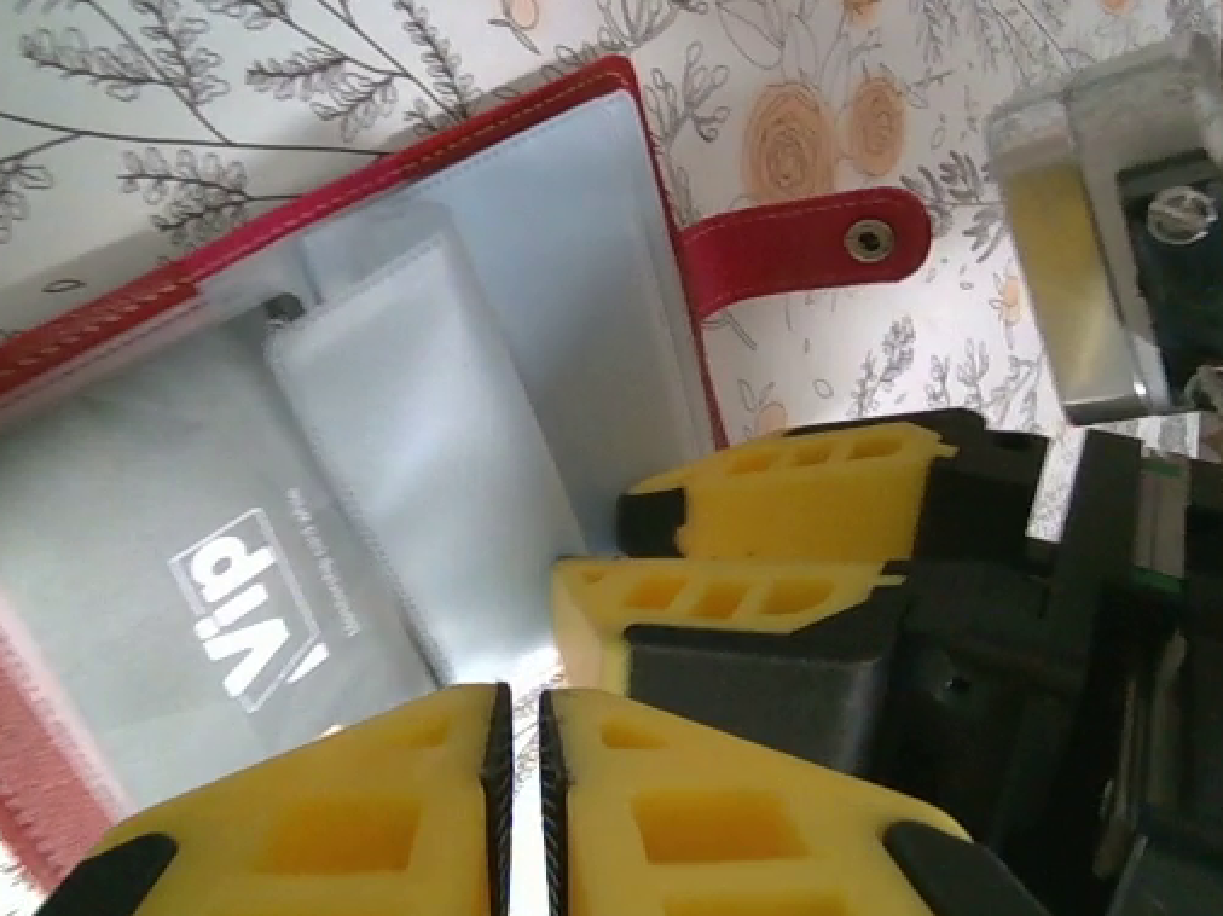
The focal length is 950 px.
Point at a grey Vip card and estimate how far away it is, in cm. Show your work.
Location: (153, 525)
Edges: (20, 630), (334, 503)
Apparent span = sqrt((334 - 20)^2 + (630 - 503)^2) = 339 px
Physical span: about 4.8 cm
Distance = focal length * physical span / apparent span = 950 * 4.8 / 339 = 13.5 cm
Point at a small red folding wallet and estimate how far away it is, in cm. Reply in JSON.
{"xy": [254, 501], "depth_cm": 14.3}
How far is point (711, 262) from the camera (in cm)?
20.3
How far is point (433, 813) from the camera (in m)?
0.067
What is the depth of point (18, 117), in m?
0.123
